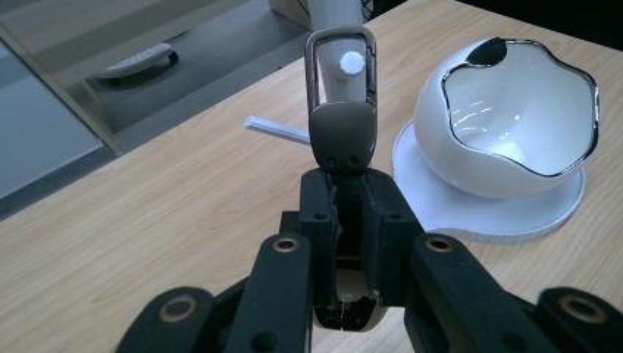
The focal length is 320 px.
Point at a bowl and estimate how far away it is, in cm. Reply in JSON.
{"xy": [507, 118], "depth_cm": 29.3}
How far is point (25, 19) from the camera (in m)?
1.057
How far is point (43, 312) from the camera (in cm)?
30.4
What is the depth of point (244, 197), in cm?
34.4
